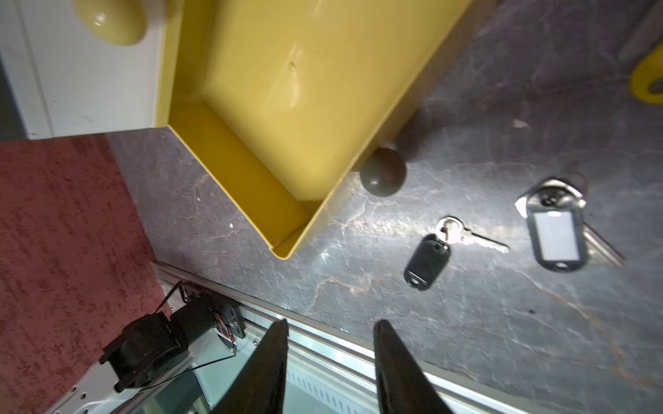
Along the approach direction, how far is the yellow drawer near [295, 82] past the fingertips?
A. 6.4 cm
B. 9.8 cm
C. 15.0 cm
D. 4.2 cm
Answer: C
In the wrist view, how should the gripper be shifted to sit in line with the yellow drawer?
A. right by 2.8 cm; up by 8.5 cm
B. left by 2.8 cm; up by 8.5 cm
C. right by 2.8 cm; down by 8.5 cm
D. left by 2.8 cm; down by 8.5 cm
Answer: B
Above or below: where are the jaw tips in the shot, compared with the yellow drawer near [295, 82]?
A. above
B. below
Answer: B
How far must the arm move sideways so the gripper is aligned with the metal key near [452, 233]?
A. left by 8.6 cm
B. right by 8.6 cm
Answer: B
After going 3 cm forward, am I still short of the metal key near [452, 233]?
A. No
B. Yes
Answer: B
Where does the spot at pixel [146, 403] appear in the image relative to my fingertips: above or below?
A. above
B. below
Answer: B
